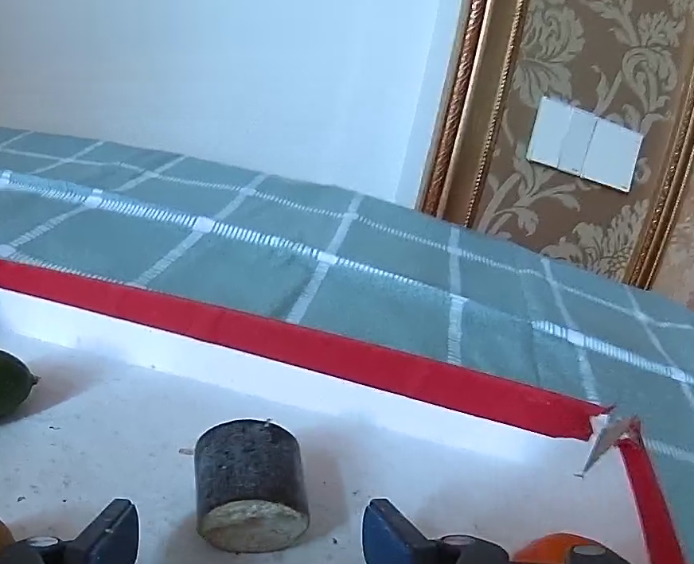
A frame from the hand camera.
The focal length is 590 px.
**Question:** Find the distance between the surface at (146, 278) and the camera. (in millimeters) A rough figure will do.
**Answer:** ~328 mm

**Question:** How much farther off is the surface at (485, 165) than the surface at (322, 218) in millimeters? A rough figure will do.
**Answer:** ~278 mm

**Question:** Is it the surface at (33, 9) or the surface at (27, 334) that's closer to the camera?
**Answer:** The surface at (27, 334)

**Question:** Guess how far the surface at (531, 49) is from the lens. (in millimeters) A rough figure will do.
**Answer:** ~699 mm

**Question:** Find the distance between the surface at (310, 164) and the camera. (in millimeters) A rough figure will do.
**Answer:** ~818 mm

**Question:** what's the real distance the surface at (485, 165) to the surface at (27, 334)
(in millimeters) A rough figure will do.
**Answer:** ~632 mm

